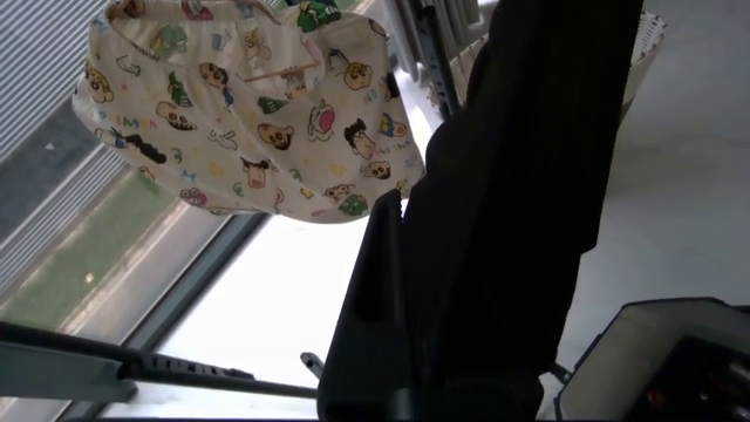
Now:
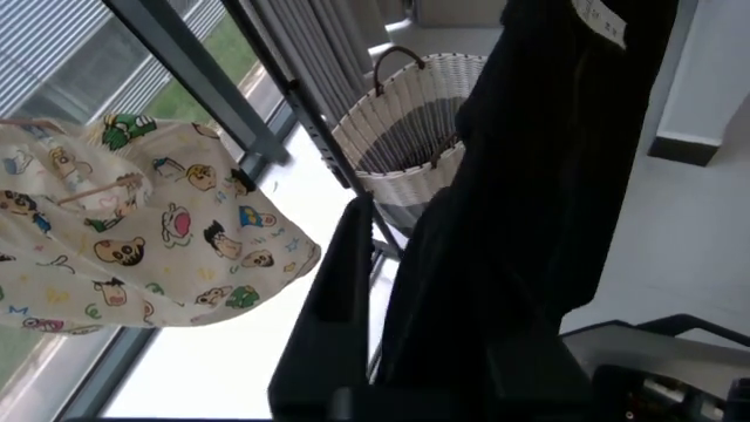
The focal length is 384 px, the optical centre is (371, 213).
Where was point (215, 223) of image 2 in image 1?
[358, 121]
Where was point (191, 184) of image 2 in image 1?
[345, 82]
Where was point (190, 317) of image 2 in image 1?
[312, 210]
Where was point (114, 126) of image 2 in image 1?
[307, 11]
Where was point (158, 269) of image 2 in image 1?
[300, 158]
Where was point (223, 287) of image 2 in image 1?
[349, 185]
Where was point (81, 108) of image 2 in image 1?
hidden
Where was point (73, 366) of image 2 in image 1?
[174, 259]
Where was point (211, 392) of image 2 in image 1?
[286, 302]
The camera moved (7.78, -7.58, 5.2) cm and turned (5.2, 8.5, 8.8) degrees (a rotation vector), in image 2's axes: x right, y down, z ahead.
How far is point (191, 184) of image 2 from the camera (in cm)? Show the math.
In image 1: (345, 82)
Lens distortion: small
With the camera's turn undone = (345, 82) rotated by (-5.2, -8.5, -8.8) degrees = (271, 127)
Parallax in x = 271 - 191 = 80 px
Pixels from centre = 271 - 371 = -100 px
Depth = (focal length * move right - pixels from centre * move ahead) / parallax = (384 * 7.78 - (-100) * 5.2) / 80 = (2987.52 - (-520)) / 80 = 3507.52 / 80 = 43.8 cm
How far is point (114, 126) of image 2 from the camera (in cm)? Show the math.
In image 1: (307, 11)
Lens distortion: small
With the camera's turn undone = (307, 11) rotated by (-5.2, -8.5, -8.8) degrees = (223, 63)
Parallax in x = 223 - 114 = 109 px
Pixels from centre = 223 - 371 = -148 px
Depth = (focal length * move right - pixels from centre * move ahead) / parallax = (384 * 7.78 - (-148) * 5.2) / 109 = (2987.52 - (-769.6)) / 109 = 3757.12 / 109 = 34.5 cm
